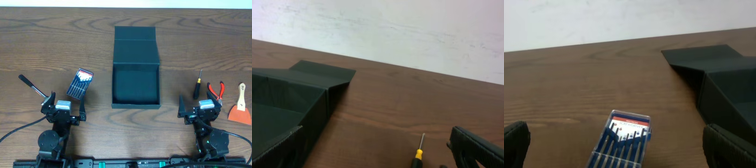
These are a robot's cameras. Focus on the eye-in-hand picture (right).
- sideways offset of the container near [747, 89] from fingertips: 22.8 cm to the right.
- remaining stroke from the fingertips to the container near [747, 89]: 19.1 cm.
